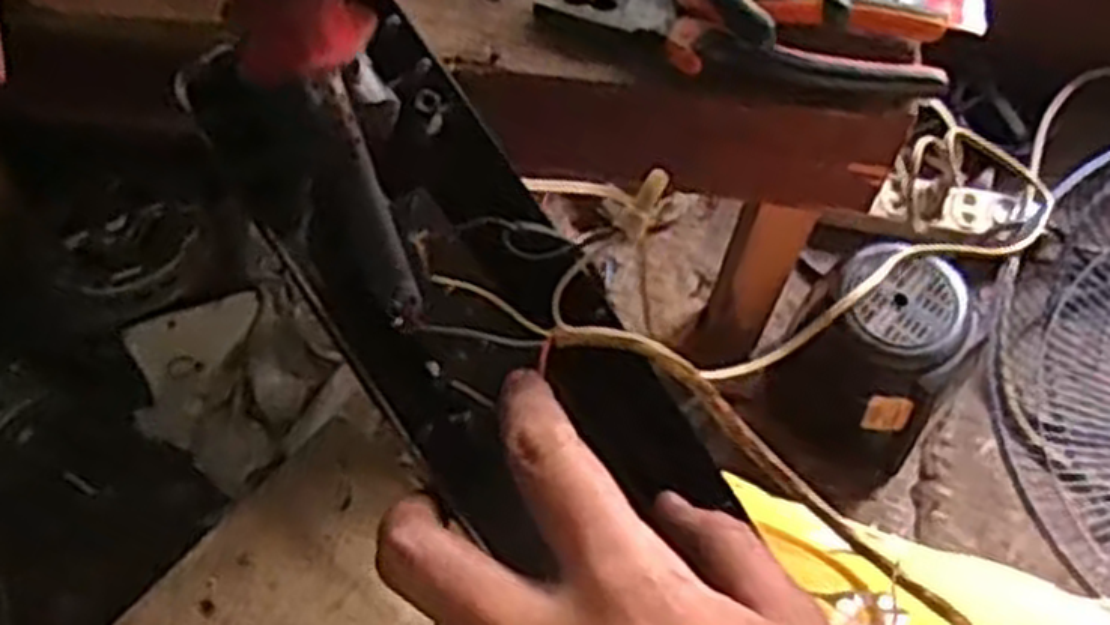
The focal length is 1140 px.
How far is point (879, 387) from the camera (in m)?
0.709
